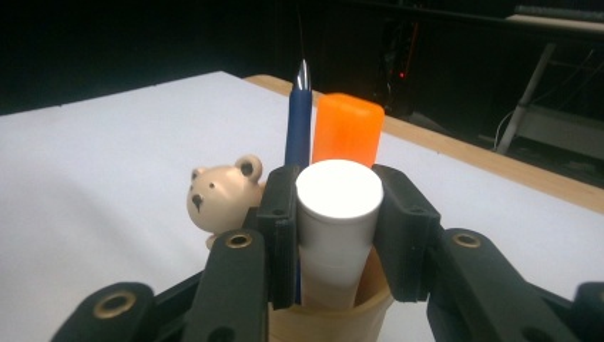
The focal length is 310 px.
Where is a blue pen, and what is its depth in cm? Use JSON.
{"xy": [298, 128], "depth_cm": 14.4}
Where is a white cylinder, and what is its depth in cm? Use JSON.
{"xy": [338, 214], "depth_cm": 7.7}
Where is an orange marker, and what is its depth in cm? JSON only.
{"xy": [346, 130], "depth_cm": 11.4}
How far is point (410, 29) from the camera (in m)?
1.789
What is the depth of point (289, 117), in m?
0.147
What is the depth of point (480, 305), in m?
0.050
